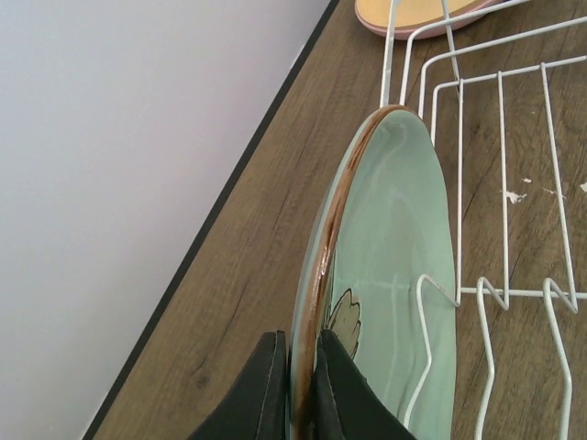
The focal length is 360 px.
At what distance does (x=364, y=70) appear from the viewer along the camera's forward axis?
42.2 centimetres

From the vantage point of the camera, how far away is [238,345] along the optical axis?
0.324m

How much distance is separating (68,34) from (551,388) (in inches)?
17.53

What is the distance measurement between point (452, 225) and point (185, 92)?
315mm

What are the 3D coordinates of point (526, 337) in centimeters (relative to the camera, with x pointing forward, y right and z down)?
(22.5, 14.5, 7.3)

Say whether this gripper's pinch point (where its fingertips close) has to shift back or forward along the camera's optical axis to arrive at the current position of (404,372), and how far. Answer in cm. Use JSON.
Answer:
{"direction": "forward", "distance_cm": 8.4}

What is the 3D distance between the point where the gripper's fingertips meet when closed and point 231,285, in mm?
275

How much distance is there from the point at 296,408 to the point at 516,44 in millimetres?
394

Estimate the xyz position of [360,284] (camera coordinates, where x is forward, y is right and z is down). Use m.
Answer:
(0.138, 0.024, 0.024)

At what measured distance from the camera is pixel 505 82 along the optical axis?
32.2 centimetres

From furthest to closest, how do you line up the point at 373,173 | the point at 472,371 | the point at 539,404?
the point at 472,371
the point at 539,404
the point at 373,173

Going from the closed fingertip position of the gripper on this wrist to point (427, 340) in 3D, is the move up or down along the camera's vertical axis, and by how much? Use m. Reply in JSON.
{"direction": "down", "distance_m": 0.033}

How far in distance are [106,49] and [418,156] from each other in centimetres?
31.6

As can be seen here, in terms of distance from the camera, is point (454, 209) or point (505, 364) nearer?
point (505, 364)

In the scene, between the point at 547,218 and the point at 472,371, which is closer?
the point at 472,371

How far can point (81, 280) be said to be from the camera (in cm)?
35.2

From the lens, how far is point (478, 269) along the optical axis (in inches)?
10.18

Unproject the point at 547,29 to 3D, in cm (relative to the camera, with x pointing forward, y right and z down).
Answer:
(32.4, 22.8, -17.6)

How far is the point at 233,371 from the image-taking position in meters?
0.312

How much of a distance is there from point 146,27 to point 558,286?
418mm

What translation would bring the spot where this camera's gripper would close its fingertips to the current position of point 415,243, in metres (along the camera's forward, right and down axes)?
(0.091, 0.060, -0.024)

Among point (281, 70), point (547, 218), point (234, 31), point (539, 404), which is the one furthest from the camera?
point (281, 70)

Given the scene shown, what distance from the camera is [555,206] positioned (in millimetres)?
254

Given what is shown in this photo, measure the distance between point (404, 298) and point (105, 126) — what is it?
0.319 m

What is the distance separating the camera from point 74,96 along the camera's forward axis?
1.048 ft

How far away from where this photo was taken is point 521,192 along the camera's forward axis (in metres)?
0.270
